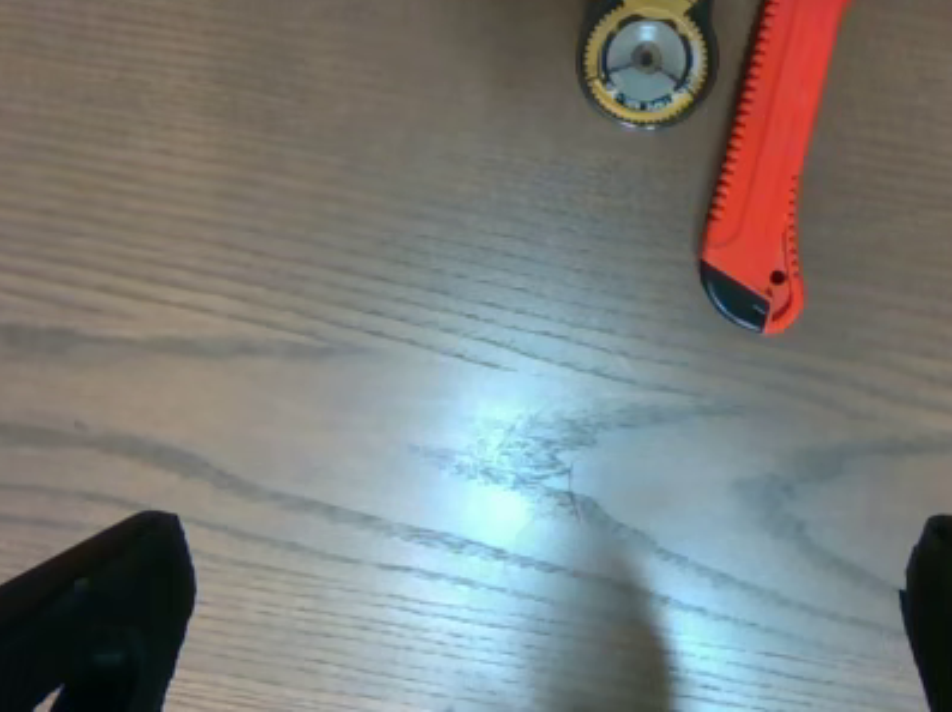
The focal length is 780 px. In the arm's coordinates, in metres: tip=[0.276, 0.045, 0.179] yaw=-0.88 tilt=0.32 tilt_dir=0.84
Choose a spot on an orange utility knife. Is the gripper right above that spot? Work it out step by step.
Orange utility knife: at (751, 264)
Where the gripper would land: (562, 301)
Offset right in the image ≈ 0.064 m
Offset up in the image ≈ 0.016 m
Image right, in the arm's axes = (cos(yaw), sin(yaw)) = (cos(-0.88), sin(-0.88)) = (0.637, -0.771)
Image up, in the arm's axes = (-sin(yaw), cos(yaw)) = (0.771, 0.637)
Move = offset right × image right + offset up × image up = 0.064 × (0.637, -0.771) + 0.016 × (0.771, 0.637) = (0.053, -0.039) m
Target = tip + move = (0.276, 0.045) + (0.053, -0.039) = (0.329, 0.006) m
Distance to move = √(0.053² + (-0.039)²) = 0.066 m
Lined up (within 0.02 m)? 0.066 ≥ 0.02, so no
